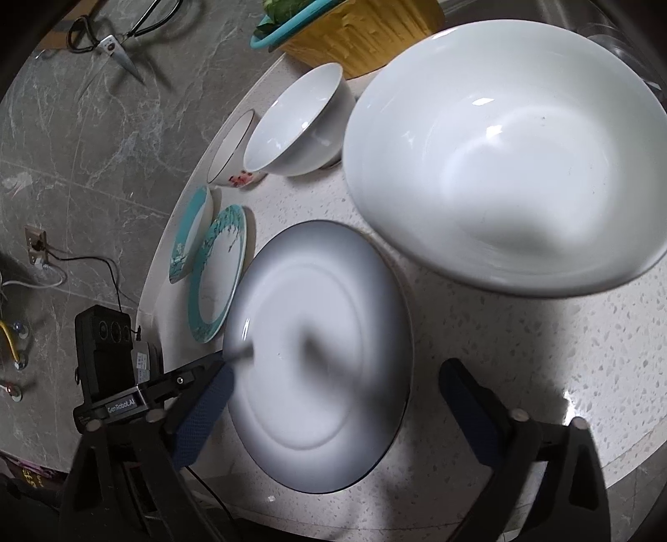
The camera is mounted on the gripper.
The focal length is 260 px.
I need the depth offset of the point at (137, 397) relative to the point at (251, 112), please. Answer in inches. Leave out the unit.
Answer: -5.3
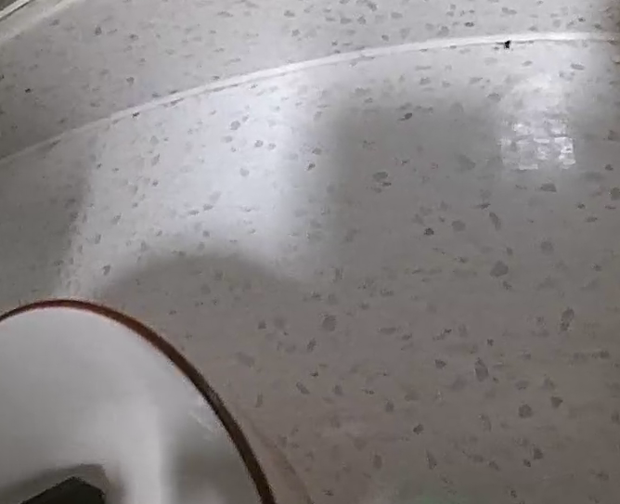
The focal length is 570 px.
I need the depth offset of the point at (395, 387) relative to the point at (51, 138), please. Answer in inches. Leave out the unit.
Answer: -3.3
